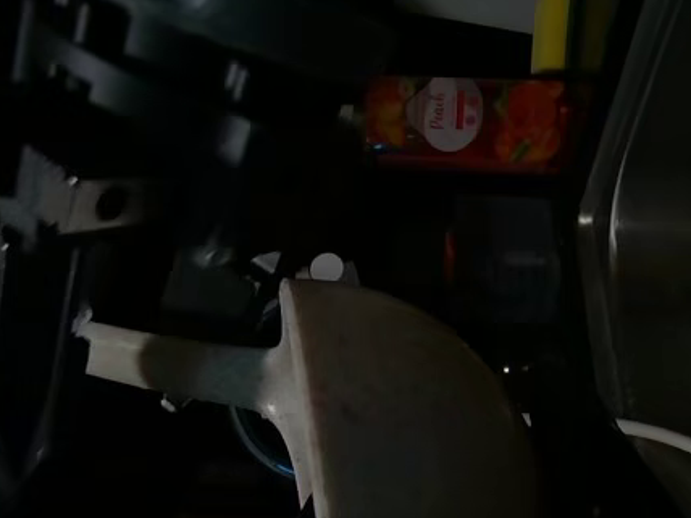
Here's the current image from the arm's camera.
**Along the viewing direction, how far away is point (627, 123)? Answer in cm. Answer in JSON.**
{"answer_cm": 53.3}

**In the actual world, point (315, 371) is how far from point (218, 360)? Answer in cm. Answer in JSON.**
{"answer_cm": 4.0}

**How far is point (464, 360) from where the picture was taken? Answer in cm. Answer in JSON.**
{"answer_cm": 8.0}

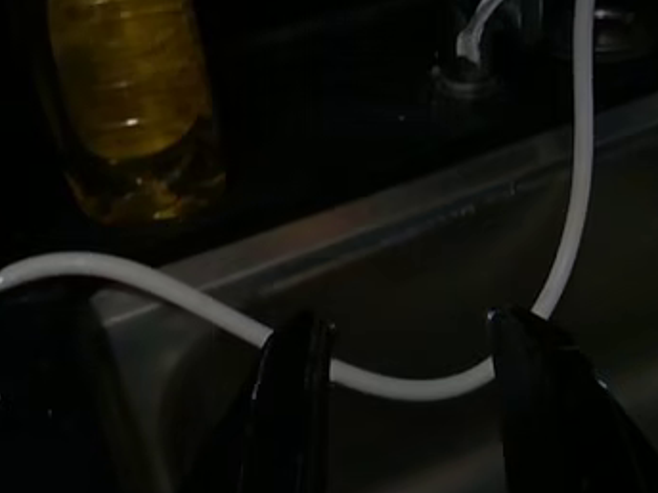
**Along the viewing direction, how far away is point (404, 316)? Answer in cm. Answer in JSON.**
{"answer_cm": 44.3}

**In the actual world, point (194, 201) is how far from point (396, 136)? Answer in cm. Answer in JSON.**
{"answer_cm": 12.3}

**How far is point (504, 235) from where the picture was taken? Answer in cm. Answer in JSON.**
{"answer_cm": 45.3}

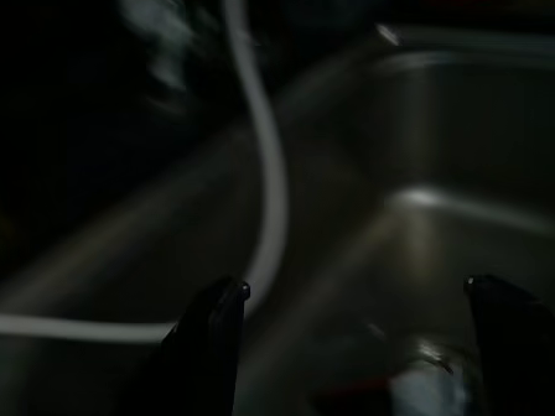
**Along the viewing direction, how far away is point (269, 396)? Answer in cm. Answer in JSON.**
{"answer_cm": 44.3}

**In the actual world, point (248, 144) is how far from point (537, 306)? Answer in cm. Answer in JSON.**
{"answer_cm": 35.4}

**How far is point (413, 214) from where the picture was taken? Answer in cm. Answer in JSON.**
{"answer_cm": 58.7}

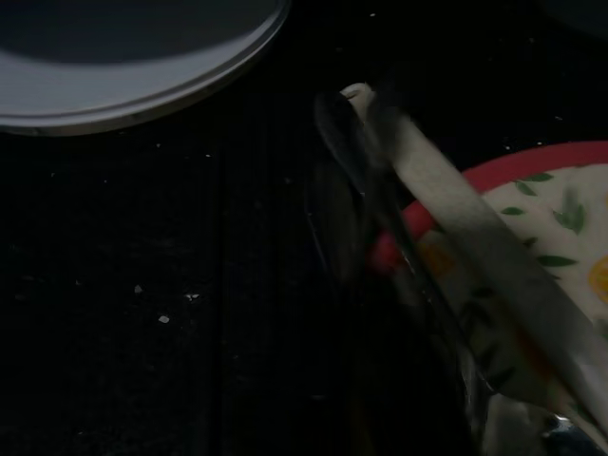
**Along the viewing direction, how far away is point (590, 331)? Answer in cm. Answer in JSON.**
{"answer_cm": 8.5}

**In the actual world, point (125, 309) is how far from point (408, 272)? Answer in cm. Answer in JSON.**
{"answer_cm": 10.5}

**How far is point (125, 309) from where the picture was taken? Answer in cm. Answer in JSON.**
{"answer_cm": 14.4}

